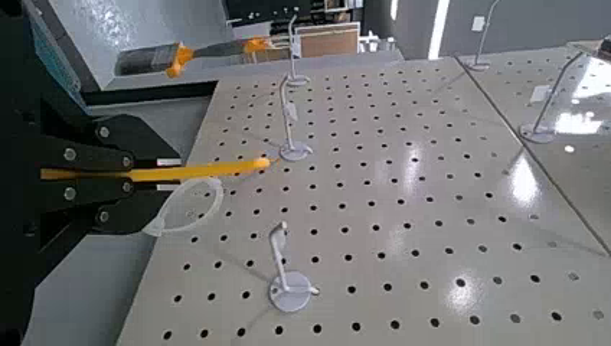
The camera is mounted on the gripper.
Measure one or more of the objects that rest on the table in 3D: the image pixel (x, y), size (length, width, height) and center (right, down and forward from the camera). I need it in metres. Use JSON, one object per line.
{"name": "white hook stand", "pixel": [290, 291], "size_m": [0.038, 0.032, 0.081], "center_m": [-0.015, 0.070, 0.225]}

